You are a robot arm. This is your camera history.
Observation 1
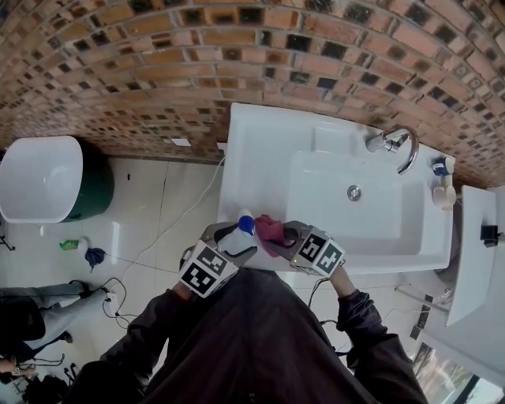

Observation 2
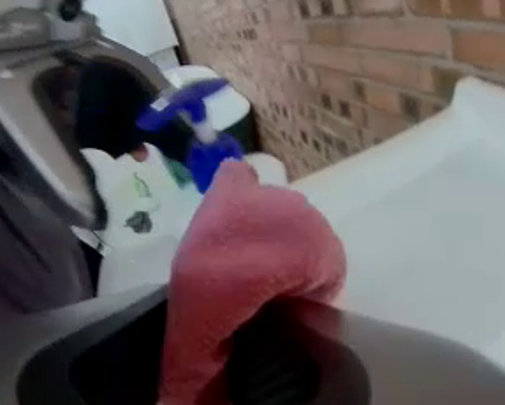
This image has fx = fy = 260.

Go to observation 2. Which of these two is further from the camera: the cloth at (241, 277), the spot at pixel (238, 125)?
The spot at pixel (238, 125)
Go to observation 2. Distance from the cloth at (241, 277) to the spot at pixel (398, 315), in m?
0.168 meters
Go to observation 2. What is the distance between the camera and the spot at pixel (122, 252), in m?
0.249 meters
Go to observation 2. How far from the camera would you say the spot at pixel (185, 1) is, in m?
1.704 meters
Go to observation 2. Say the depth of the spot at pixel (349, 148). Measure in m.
0.698 meters
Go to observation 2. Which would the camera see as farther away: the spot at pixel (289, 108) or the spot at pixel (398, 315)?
The spot at pixel (289, 108)
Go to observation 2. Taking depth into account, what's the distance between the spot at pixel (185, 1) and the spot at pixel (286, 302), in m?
2.355 meters
